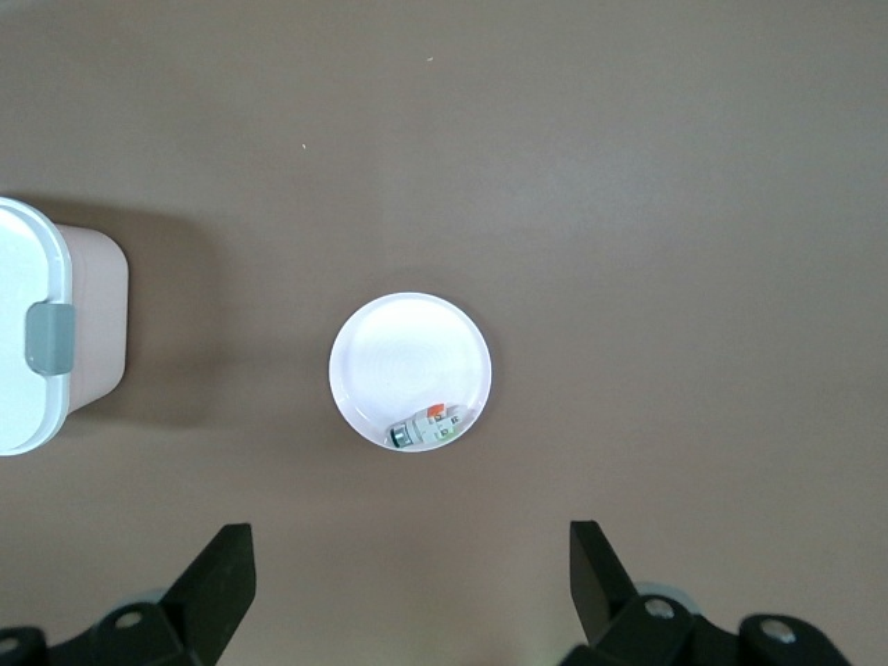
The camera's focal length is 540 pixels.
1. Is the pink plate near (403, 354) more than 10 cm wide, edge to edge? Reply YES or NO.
YES
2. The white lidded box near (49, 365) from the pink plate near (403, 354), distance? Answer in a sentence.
Taking depth into account, the white lidded box near (49, 365) and the pink plate near (403, 354) are 33.7 cm apart.
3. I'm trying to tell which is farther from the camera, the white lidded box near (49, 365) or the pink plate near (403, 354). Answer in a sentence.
Between the pink plate near (403, 354) and the white lidded box near (49, 365), the one that lies farther from the camera is the pink plate.
